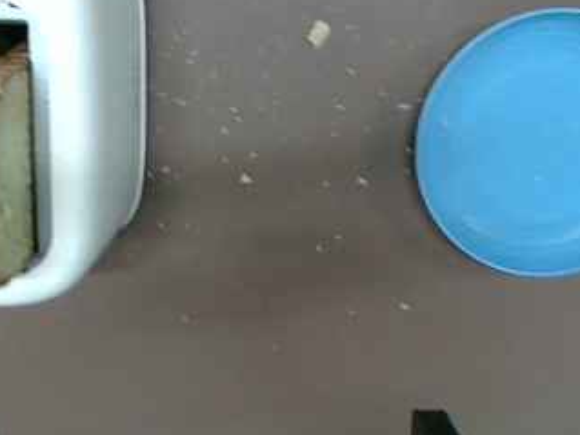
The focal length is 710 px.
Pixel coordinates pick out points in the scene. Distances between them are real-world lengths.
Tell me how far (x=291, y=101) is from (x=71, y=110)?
0.660 feet

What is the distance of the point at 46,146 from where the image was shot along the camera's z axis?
36.8 cm

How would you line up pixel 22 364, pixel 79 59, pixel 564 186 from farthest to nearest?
1. pixel 22 364
2. pixel 564 186
3. pixel 79 59

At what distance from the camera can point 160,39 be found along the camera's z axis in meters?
0.507

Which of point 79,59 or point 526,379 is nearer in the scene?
point 79,59

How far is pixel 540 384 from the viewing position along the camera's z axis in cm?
59.9

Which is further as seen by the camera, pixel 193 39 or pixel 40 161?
pixel 193 39

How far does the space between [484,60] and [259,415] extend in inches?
13.25

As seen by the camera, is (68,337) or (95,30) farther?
(68,337)

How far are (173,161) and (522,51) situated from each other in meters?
0.271

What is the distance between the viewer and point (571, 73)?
0.519m

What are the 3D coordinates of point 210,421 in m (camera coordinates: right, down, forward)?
(-0.068, 0.169, 0.601)

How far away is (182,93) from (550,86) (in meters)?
0.272

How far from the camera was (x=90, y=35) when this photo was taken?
362 mm

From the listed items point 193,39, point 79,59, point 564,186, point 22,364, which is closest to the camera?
point 79,59

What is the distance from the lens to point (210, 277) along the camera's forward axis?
564 millimetres

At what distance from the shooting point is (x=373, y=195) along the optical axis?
0.548 metres

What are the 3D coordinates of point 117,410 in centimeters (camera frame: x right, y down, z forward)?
(-14.5, 16.1, 59.6)

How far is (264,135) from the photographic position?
20.92 inches

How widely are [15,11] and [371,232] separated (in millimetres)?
314

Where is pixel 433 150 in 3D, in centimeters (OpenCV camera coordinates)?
(10.6, -5.1, 52.9)

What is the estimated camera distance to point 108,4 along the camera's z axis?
1.274ft

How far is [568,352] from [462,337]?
0.285 feet
